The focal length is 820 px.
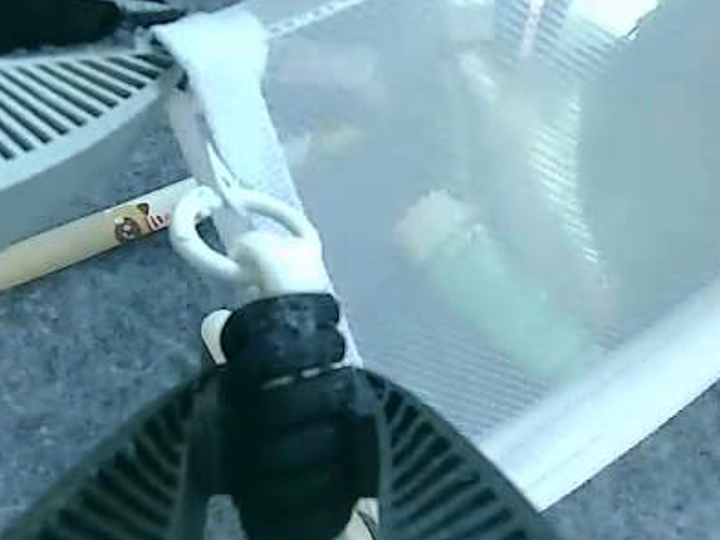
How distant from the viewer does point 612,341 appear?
0.777 feet

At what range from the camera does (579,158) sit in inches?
9.95

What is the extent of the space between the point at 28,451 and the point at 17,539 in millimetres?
136

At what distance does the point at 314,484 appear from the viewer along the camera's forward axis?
0.114 metres

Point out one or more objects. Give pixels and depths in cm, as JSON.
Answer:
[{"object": "pouch", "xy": [612, 158], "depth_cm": 25.4}]

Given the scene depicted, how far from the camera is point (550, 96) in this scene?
0.831ft

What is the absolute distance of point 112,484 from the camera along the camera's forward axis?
0.316ft

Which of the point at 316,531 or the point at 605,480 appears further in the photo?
the point at 605,480

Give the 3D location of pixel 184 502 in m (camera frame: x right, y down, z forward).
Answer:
(-0.021, 0.028, 0.100)

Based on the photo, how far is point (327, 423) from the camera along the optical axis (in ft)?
0.374

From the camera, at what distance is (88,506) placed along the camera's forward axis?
0.093 metres

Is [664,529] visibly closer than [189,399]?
No

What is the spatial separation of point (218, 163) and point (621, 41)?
15.9 centimetres

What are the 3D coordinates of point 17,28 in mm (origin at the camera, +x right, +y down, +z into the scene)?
(-64, -45, 151)

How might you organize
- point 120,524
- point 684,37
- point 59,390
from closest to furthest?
point 120,524, point 59,390, point 684,37

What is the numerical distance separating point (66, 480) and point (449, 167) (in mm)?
166

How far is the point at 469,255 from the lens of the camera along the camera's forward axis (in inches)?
9.36

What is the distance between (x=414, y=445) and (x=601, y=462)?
0.130m
